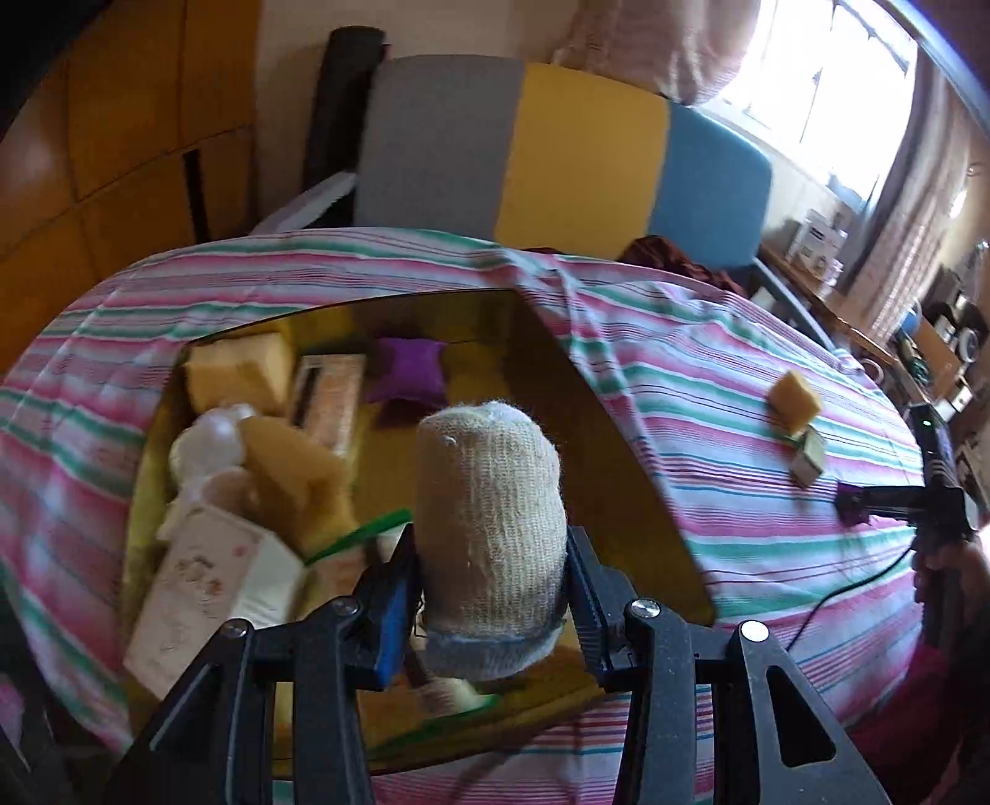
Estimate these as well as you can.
Pushing a blind up over this picture from the bottom, which disappears first: the purple packet located at (409, 372) or the cream knitted roll? -> the cream knitted roll
Sliding the pale carton located at (205, 583) straight sideways out of the frame, which way is the shorter trip, right or left? -> left
A card covers exactly one half of the image, left or right. Which half must it be if the part of the pale carton located at (205, 583) is showing? -> right
